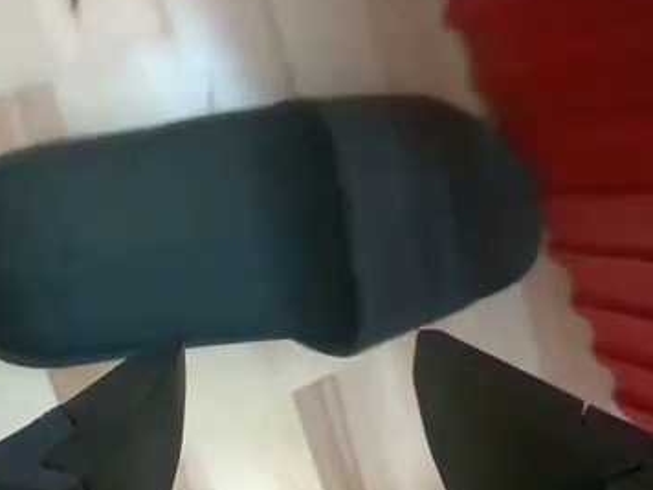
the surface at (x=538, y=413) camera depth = 7.6 centimeters.
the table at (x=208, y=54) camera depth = 23.7 centimeters.
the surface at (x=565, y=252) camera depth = 28.3 centimeters.
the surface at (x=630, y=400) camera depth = 30.5 centimeters.
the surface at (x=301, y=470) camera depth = 26.2 centimeters.
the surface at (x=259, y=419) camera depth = 25.3 centimeters.
